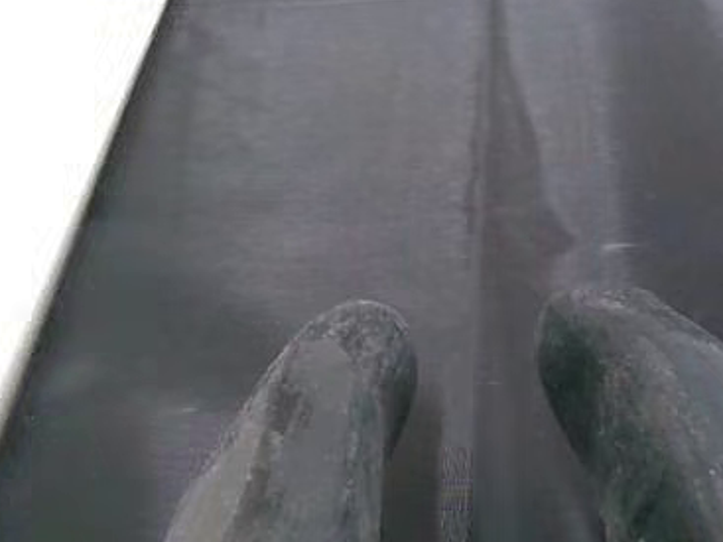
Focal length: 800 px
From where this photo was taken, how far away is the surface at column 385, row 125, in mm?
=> 181 mm
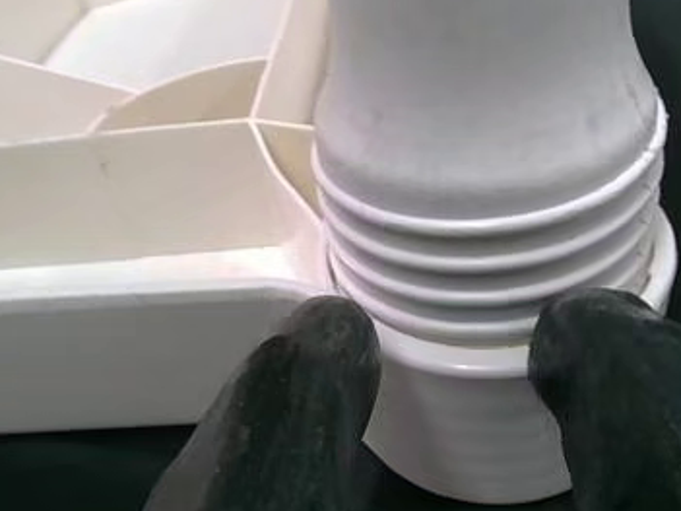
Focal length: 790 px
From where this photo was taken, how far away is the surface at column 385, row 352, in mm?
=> 107 mm
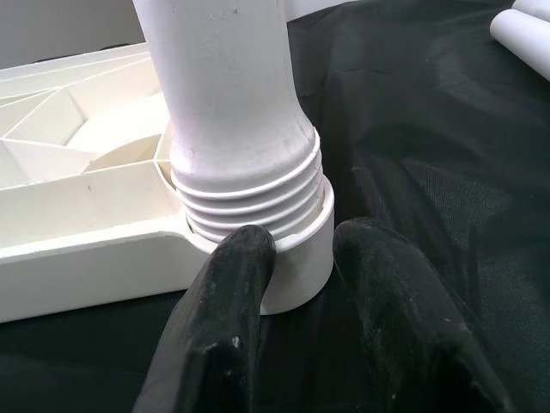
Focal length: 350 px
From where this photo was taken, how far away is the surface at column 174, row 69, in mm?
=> 85 mm
